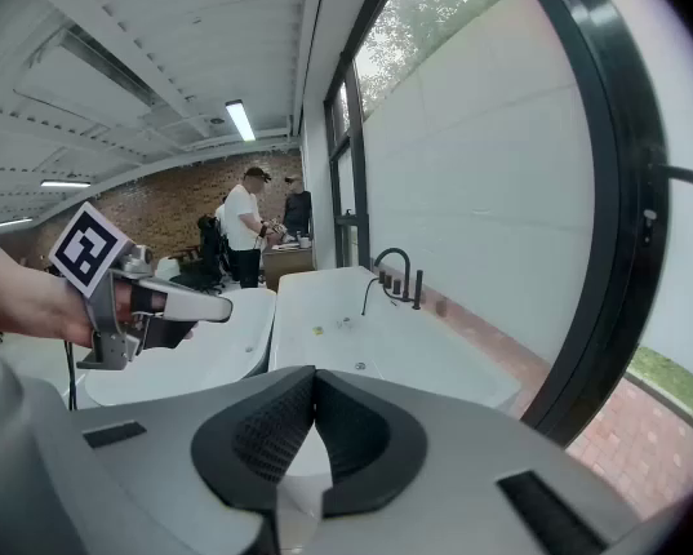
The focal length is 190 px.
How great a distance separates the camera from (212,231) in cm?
298.2

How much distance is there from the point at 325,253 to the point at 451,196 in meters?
2.678

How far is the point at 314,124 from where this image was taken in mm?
2858

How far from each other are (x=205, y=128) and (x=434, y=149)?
5.485 metres

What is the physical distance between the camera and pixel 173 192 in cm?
416.3

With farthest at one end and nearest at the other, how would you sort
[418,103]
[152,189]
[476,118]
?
[152,189] > [418,103] > [476,118]

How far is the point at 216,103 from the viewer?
2.607 metres

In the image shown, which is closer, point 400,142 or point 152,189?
point 400,142

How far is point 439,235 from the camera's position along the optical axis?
3.228 ft

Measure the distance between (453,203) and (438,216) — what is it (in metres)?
0.125

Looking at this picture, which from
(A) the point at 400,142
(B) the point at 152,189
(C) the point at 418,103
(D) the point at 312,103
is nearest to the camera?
(C) the point at 418,103

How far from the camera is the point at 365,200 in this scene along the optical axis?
6.038 ft

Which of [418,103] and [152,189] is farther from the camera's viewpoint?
[152,189]

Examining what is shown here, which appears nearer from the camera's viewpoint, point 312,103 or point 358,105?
point 358,105

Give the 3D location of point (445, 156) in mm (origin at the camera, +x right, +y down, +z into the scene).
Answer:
(499, -582, 826)

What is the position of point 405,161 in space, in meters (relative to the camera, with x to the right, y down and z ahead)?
(0.399, -0.742, 1.145)

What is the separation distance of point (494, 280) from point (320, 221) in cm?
294.0

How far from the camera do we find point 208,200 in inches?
177.25

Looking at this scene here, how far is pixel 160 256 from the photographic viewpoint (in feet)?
14.556

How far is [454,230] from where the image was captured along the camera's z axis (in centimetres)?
87.6

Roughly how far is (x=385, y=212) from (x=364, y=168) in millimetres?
605

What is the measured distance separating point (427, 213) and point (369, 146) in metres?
1.047

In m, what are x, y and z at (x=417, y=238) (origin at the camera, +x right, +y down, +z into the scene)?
(0.441, -0.241, 1.176)
